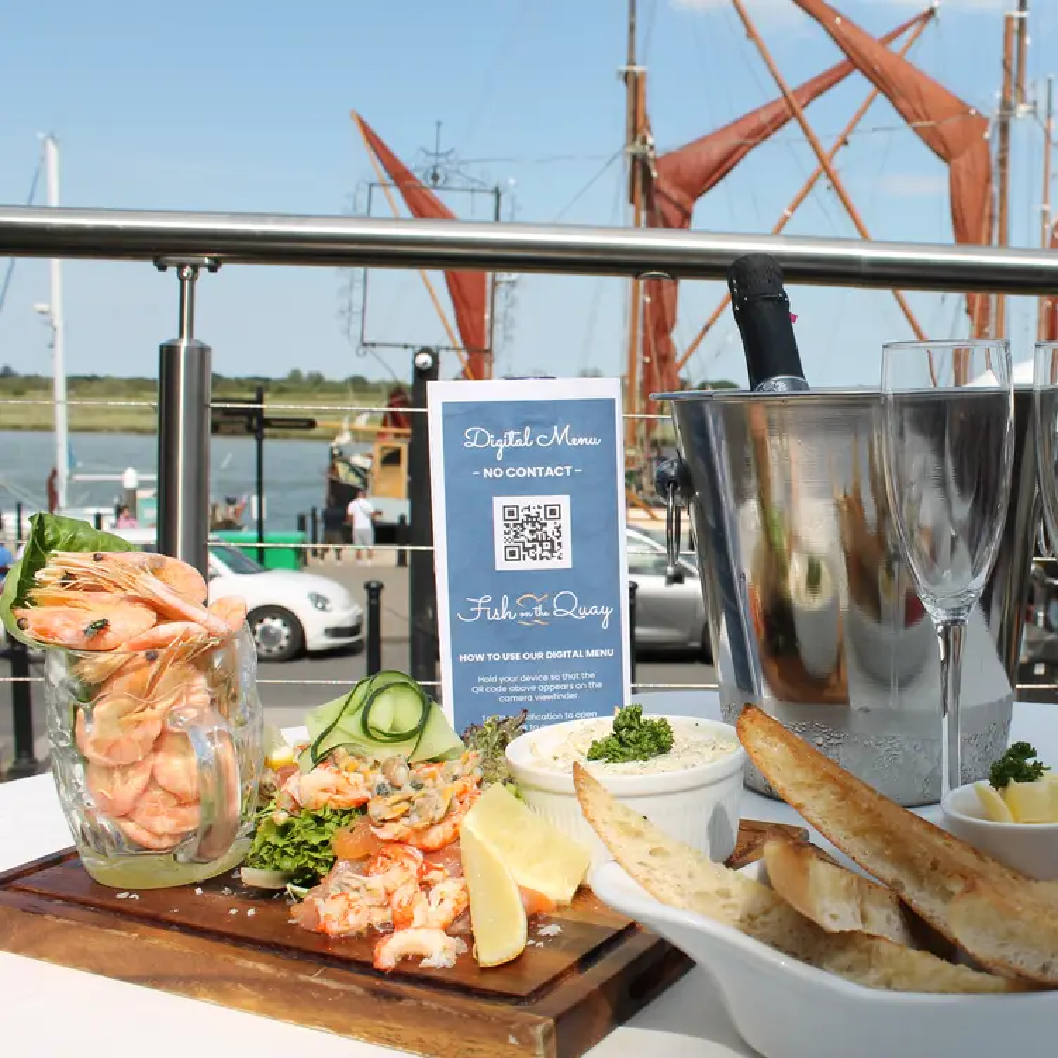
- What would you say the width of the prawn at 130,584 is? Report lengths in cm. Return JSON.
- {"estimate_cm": 1.8}
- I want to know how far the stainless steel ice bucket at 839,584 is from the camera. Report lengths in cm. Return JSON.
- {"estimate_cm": 82.6}
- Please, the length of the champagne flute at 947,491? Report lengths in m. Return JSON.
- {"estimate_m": 0.187}
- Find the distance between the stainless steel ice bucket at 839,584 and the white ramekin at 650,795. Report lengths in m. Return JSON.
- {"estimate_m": 0.155}
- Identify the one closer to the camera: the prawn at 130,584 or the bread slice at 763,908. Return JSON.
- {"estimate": "bread slice"}
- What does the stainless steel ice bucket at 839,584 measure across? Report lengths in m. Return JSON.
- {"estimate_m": 0.218}
